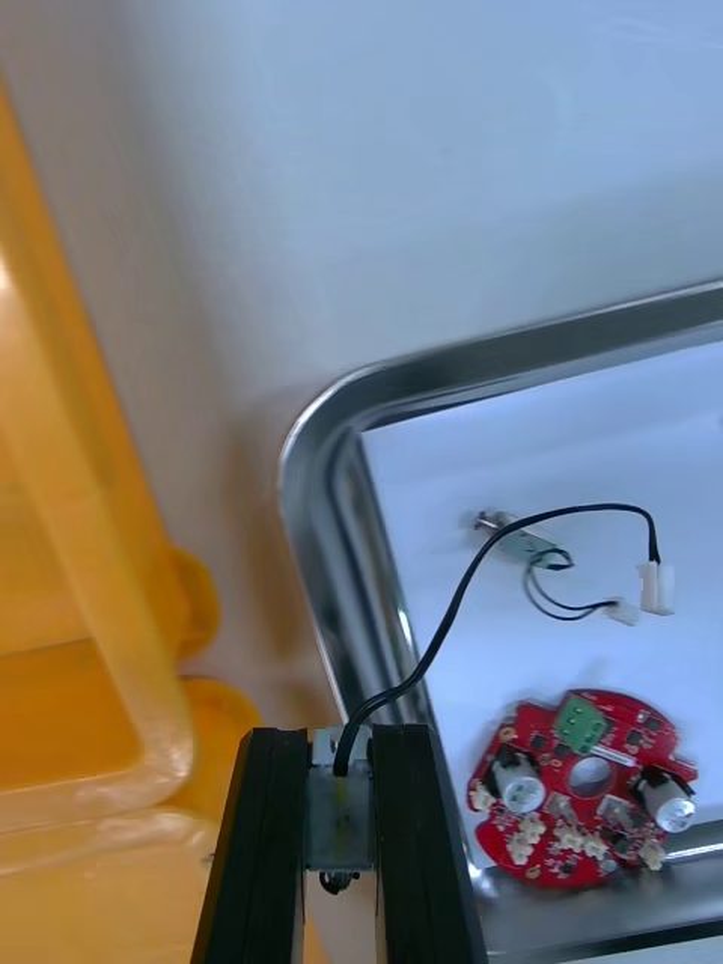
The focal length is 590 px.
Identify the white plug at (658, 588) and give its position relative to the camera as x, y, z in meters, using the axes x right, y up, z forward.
[0.112, -0.044, 0.212]
